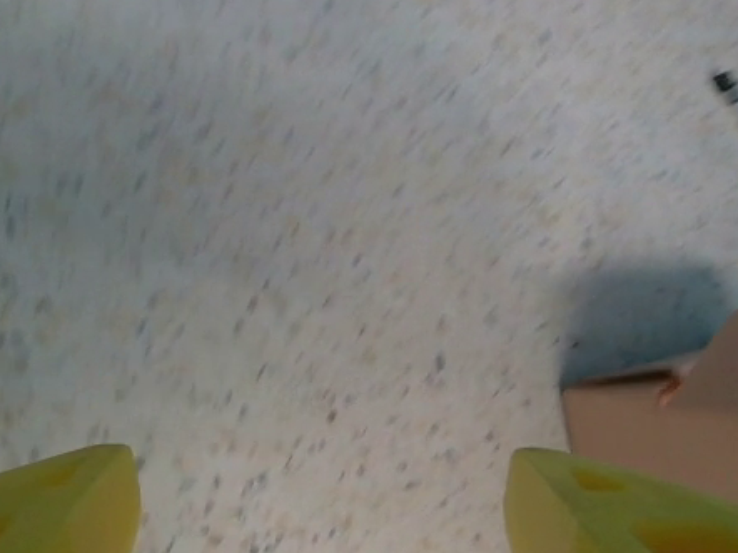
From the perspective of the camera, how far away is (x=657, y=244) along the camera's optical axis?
10.88 inches

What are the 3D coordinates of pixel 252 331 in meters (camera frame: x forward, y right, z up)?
(0.175, -0.032, -0.015)

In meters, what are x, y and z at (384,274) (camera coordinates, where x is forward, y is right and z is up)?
(0.201, 0.005, 0.001)

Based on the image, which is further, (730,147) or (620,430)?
(730,147)

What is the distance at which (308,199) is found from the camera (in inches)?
7.50

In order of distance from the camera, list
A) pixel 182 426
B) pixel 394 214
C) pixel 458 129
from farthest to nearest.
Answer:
pixel 458 129
pixel 394 214
pixel 182 426

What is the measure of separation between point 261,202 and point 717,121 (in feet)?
0.799

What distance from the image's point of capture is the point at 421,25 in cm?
22.6

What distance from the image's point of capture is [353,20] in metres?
0.210

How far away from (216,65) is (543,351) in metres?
0.144

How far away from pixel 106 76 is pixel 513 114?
147mm

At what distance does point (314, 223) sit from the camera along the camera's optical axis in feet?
0.625

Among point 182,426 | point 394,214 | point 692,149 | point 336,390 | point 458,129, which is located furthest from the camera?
point 692,149

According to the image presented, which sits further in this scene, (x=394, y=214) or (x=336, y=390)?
(x=394, y=214)

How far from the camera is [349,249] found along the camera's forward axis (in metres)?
0.196

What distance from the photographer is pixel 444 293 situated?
21.2 centimetres

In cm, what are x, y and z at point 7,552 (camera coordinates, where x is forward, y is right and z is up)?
(6.1, -3.5, -2.7)

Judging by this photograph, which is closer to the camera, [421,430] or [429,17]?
[421,430]

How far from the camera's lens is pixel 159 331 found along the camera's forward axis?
16.1cm

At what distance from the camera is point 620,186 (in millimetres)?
270

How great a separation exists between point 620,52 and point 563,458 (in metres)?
0.247

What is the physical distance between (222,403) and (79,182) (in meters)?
0.067

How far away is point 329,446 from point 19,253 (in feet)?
0.313
